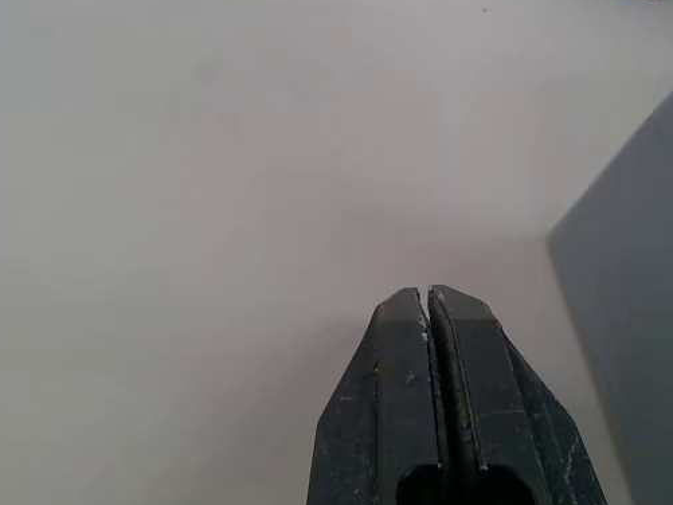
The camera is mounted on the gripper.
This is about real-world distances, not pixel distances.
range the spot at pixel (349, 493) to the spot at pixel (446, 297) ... 4 cm
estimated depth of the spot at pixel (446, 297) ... 8 cm
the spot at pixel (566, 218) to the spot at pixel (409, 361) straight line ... 8 cm
